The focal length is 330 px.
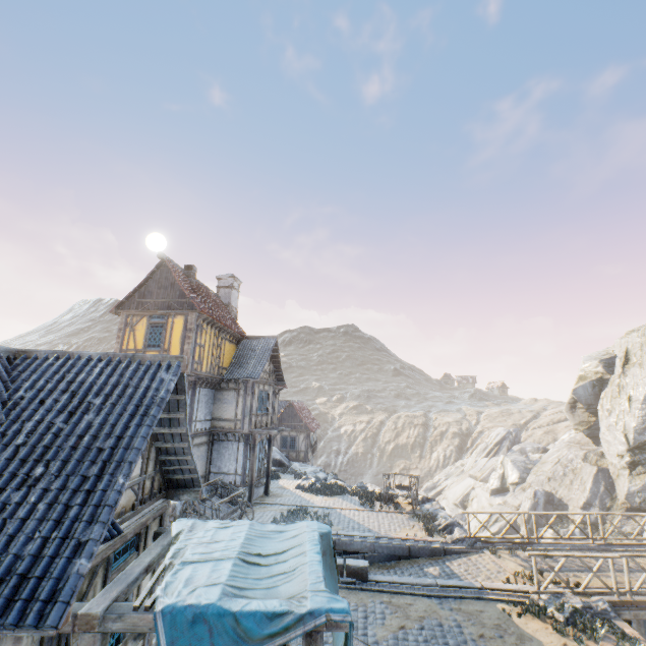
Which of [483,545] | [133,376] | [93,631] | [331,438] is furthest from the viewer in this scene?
[331,438]

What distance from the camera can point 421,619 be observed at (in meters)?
9.01

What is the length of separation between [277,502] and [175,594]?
54.5ft

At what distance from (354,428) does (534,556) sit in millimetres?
61481

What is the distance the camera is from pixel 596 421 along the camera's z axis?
32.3m

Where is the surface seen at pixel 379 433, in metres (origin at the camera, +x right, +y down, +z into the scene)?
(11.74, 23.12, 67.67)

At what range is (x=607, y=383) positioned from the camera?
103 ft

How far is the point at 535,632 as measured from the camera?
8.63 meters

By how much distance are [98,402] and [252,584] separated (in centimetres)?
374

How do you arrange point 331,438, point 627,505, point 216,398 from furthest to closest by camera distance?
1. point 331,438
2. point 627,505
3. point 216,398

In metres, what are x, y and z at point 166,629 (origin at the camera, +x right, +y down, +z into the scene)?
(-1.94, 3.79, 4.01)

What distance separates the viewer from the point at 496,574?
11709mm

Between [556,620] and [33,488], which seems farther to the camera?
[556,620]

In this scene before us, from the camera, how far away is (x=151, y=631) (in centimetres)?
403

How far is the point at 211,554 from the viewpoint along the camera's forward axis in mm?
5449

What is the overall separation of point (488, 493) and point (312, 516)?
30.6m

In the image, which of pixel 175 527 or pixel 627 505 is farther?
pixel 627 505

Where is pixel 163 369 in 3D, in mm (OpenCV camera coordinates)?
(-2977, 878, 6042)

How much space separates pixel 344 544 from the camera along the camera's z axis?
14.0 metres

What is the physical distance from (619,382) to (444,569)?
26.4m

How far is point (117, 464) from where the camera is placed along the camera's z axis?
4.56 m

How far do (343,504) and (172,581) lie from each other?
16.7m
